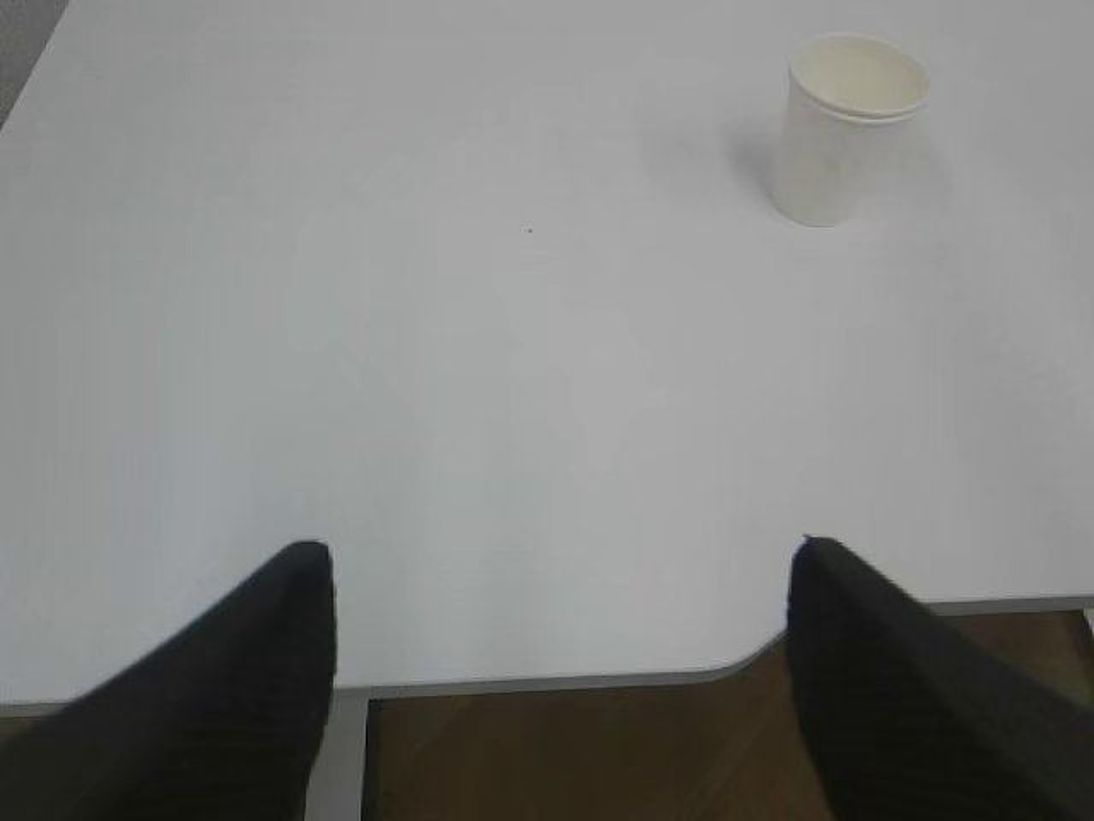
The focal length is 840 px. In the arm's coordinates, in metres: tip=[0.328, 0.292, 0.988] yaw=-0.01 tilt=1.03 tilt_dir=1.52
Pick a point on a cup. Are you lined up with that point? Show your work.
Cup: at (848, 127)
Going straight down, the gripper lands: below the image
Offset right in the image ≈ 0.164 m
Offset up in the image ≈ 0.331 m
Image right, in the arm's axes = (cos(yaw), sin(yaw)) = (cos(-0.01), sin(-0.01)) = (1.000, -0.010)
Image up, in the arm's axes = (-sin(yaw), cos(yaw)) = (0.010, 1.000)
Move = offset right × image right + offset up × image up = 0.164 × (1.000, -0.010) + 0.331 × (0.010, 1.000) = (0.167, 0.329) m
New position = tip + move = (0.328, 0.292) + (0.167, 0.329) = (0.495, 0.621) m
Distance to move = √(0.167² + 0.329²) = 0.369 m
Lined up (within 0.02 m)? 0.369 ≥ 0.02, so no
